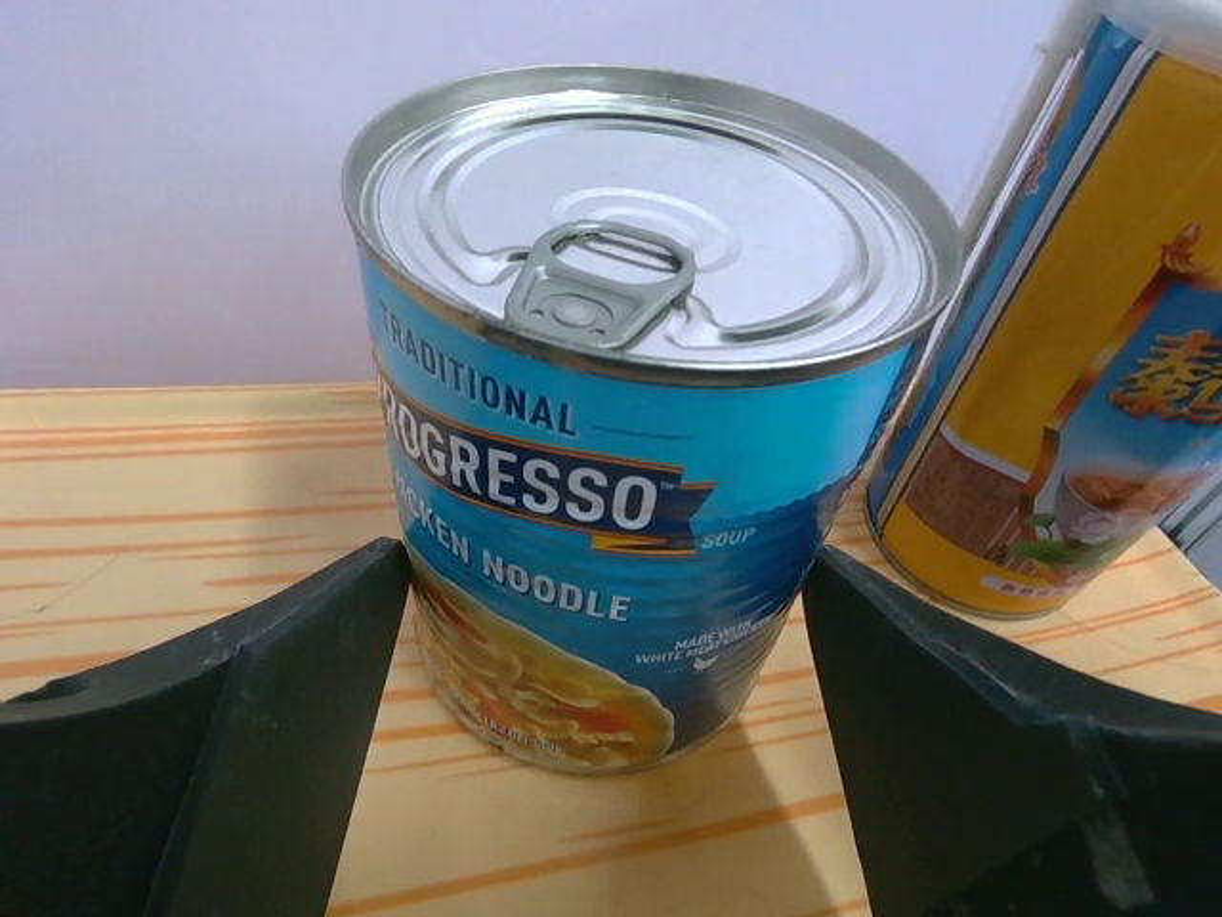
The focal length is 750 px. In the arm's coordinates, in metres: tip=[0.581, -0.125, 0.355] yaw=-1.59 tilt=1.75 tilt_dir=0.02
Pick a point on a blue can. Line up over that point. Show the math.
Blue can: at (655, 291)
Where the gripper would land: (598, 563)
Error right in the picture ≈ -0.007 m, ignoring height (the point only appears right of the landing spot because of the viewpoint)
Error up in the picture ≈ -0.025 m, ignoring height (the point only appears above the landing spot because of the viewpoint)
Picture right, in the arm's axes = (cos(yaw), sin(yaw)) = (cos(-1.59), sin(-1.59)) = (-0.019, -1.000)
Picture up, in the arm's axes = (-sin(yaw), cos(yaw)) = (1.000, -0.019)
Move = error right * picture right + error up * picture up = -0.007 * (-0.019, -1.000) + (-0.025) * (1.000, -0.019) = (-0.025, 0.007) m
Target = tip + move = (0.581, -0.125) + (-0.025, 0.007) = (0.556, -0.118) m
Distance to move = sqrt((-0.025)^2 + 0.007^2) = 0.026 m
Already lined up (within 0.02 m)? 0.026 >= 0.02, so no
